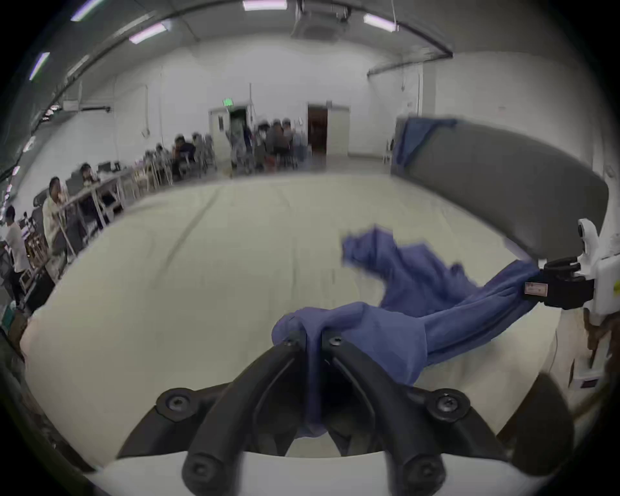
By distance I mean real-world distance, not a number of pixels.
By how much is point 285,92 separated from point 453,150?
6.718 meters

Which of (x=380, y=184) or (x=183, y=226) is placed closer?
(x=183, y=226)

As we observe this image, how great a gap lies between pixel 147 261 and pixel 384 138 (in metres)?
8.717

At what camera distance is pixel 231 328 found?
255 millimetres

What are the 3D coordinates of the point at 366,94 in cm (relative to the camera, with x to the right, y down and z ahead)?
(223.7, -613.7, 538.7)

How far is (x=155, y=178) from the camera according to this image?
3.406 m

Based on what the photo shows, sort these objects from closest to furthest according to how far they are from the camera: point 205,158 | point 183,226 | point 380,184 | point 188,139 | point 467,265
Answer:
point 467,265
point 183,226
point 380,184
point 205,158
point 188,139

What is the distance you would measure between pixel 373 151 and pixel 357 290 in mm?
8274

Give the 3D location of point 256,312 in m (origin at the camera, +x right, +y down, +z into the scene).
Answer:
(-0.090, 0.106, 0.285)

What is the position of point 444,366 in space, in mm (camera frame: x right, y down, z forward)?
(195, 171, 184)

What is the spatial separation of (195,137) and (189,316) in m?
5.482

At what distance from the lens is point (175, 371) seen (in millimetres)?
180

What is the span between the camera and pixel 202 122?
15.573 ft

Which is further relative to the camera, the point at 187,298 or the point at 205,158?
the point at 205,158

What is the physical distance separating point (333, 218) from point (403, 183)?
0.844 m

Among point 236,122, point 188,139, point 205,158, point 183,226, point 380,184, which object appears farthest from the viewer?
point 188,139

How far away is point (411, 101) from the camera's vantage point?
515.2cm

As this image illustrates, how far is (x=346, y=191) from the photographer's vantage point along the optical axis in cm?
85.0

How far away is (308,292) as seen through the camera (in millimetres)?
325

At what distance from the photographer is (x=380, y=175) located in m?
1.241

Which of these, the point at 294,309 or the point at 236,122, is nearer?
the point at 294,309

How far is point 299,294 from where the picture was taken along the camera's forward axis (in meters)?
0.322

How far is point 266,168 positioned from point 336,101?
4516 mm
